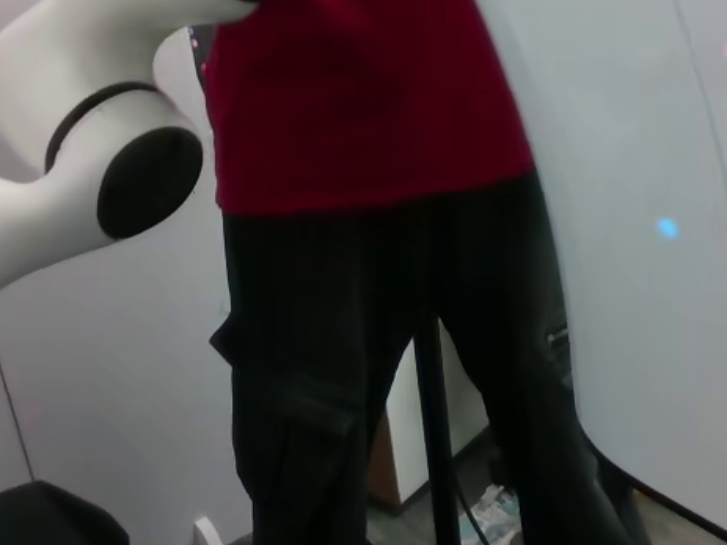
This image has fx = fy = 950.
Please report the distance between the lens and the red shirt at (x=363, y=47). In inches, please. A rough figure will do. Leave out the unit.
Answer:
31
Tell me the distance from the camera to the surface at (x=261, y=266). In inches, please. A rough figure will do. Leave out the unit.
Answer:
36
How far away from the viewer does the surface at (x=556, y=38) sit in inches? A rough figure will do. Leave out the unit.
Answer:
11
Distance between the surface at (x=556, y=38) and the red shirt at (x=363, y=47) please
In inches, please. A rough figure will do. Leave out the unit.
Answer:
20
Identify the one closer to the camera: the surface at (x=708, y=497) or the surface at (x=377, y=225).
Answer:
surface at (x=708, y=497)
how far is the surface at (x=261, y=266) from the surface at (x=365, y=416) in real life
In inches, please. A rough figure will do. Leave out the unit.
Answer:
8
